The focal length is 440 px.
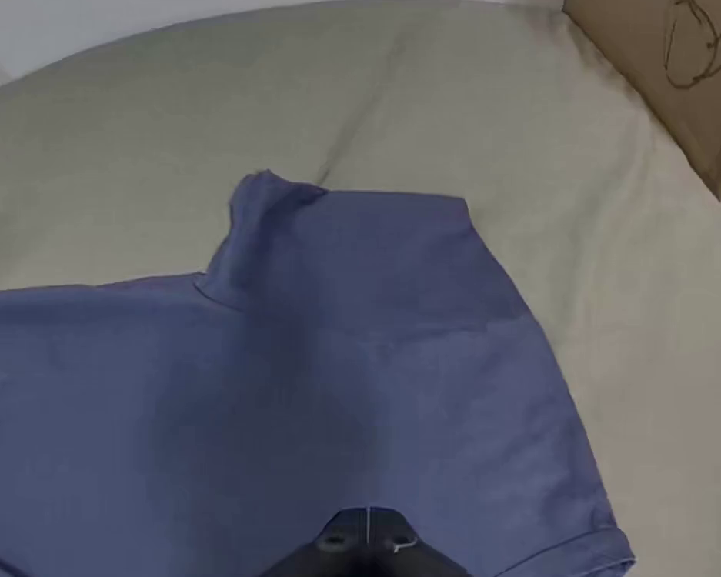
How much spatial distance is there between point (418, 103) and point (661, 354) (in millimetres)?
329

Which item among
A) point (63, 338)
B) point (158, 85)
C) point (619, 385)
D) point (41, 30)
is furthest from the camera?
point (41, 30)

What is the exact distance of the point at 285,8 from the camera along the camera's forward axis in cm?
71.3

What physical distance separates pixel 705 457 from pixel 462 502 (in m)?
0.153

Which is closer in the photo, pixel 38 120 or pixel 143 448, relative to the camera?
pixel 143 448

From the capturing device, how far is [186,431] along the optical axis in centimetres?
22.1

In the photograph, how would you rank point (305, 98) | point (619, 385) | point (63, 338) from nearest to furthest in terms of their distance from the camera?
point (619, 385)
point (63, 338)
point (305, 98)

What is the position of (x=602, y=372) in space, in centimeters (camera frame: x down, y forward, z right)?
(4.8, 23.1, 14.4)

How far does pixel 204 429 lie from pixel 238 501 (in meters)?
0.046

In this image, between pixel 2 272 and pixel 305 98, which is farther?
pixel 305 98

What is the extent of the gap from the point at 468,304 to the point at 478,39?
483 mm

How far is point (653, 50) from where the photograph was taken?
0.426 m

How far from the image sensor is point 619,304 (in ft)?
0.853

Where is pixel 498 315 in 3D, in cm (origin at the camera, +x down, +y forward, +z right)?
(1.6, 25.8, 8.4)

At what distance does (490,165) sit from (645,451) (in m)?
0.256

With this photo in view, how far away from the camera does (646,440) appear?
0.663ft

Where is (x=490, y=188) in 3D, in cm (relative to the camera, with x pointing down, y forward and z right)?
(-8.1, 33.5, 10.3)

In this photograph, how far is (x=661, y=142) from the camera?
38.7cm

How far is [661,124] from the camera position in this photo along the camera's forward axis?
16.37 inches

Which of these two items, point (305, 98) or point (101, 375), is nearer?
point (101, 375)

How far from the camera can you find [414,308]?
0.264m

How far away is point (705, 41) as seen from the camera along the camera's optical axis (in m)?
0.322

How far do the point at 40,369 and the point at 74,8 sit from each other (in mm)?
909
